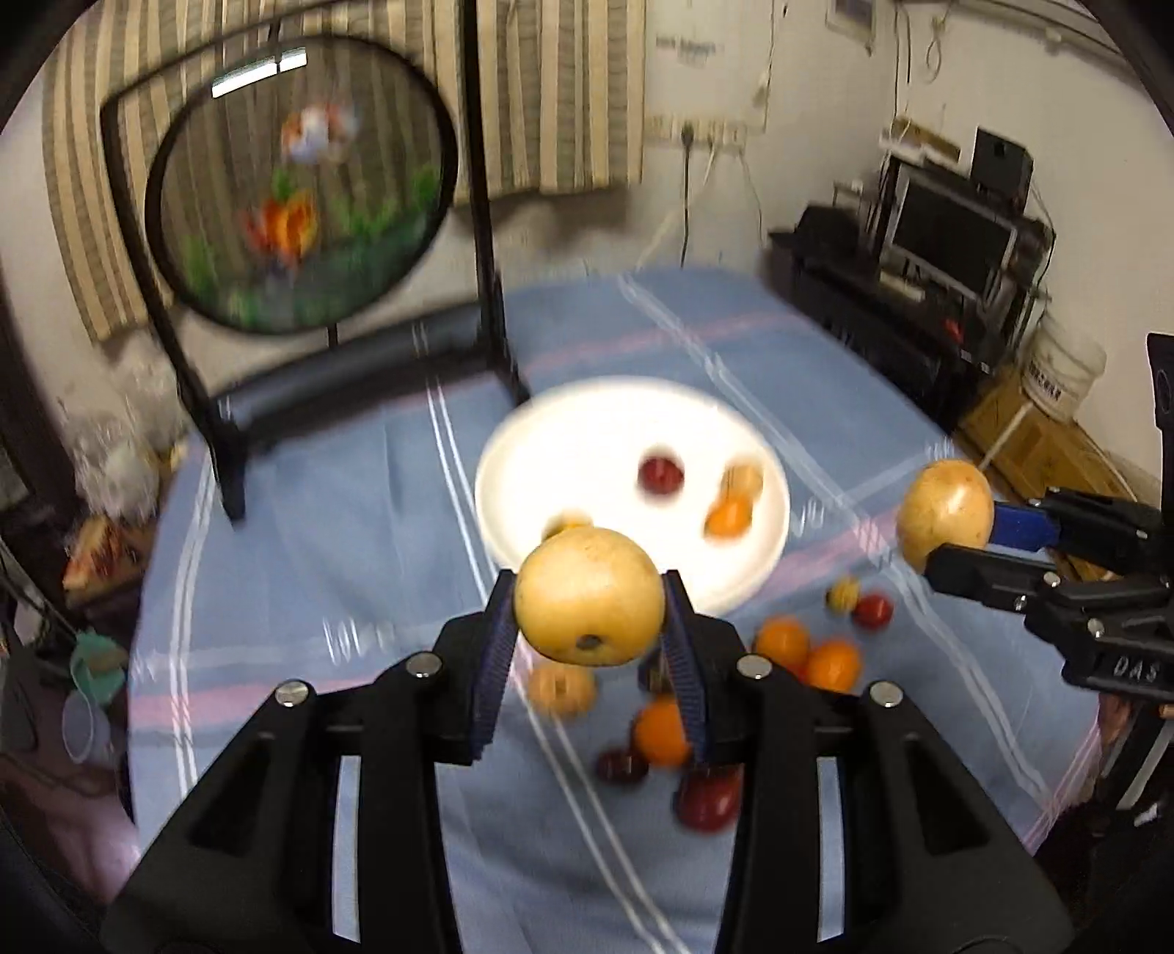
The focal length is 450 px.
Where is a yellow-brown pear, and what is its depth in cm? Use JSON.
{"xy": [589, 596], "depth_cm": 10.0}
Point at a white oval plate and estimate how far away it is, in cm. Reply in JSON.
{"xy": [580, 448], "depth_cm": 41.9}
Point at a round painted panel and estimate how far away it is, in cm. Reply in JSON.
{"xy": [294, 191], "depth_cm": 27.6}
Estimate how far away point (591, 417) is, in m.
0.438
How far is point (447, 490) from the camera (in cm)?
39.3
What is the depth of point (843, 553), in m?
0.336
